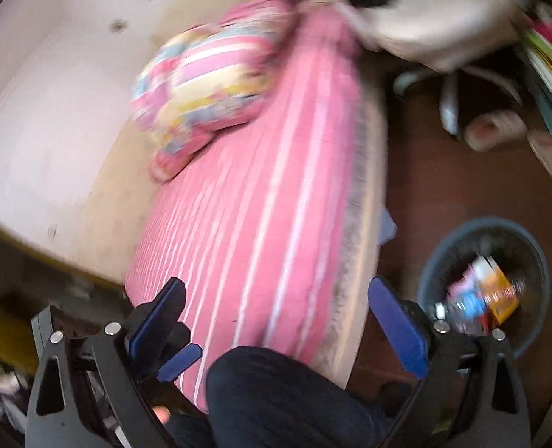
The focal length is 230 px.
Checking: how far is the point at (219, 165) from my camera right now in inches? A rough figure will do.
Approx. 30 in.
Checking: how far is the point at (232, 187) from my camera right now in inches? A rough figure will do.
Approx. 24 in.
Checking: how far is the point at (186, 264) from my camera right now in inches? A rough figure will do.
Approx. 26 in.
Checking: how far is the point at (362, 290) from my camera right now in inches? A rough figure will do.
Approx. 21 in.
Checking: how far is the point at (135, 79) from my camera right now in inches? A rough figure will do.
Approx. 65 in.
